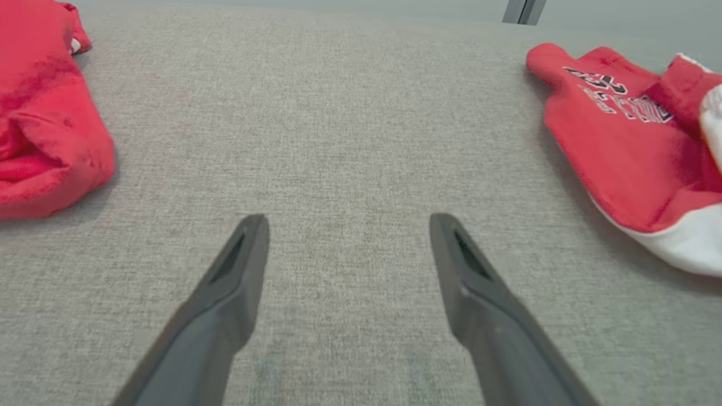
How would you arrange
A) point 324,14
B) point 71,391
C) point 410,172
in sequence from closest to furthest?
1. point 71,391
2. point 410,172
3. point 324,14

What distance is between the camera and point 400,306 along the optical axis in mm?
150

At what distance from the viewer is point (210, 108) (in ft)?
0.74

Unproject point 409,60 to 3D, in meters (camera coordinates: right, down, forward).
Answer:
(0.035, -0.104, 0.291)

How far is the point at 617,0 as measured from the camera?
667 millimetres

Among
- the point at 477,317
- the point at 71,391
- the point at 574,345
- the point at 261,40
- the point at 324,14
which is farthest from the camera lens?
the point at 324,14

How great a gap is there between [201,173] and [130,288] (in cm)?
6.2

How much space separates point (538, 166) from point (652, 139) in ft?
0.20

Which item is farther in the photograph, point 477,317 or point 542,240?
point 542,240

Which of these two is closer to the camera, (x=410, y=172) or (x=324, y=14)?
(x=410, y=172)

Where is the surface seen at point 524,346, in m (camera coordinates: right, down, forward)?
(0.027, 0.024, 0.067)

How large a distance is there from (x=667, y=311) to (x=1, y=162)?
0.935 feet

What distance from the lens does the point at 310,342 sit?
0.14 meters

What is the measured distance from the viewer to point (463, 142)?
0.22 meters

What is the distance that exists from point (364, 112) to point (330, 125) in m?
0.02

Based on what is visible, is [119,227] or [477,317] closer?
[477,317]

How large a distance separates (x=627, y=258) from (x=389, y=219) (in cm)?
10.5

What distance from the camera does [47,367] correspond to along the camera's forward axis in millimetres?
127

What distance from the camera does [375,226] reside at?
0.17 m

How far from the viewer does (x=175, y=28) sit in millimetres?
315

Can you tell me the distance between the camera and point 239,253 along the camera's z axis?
8.7cm

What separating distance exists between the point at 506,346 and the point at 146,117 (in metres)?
0.22

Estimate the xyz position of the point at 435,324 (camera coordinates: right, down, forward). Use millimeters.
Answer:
(27, 44, 147)
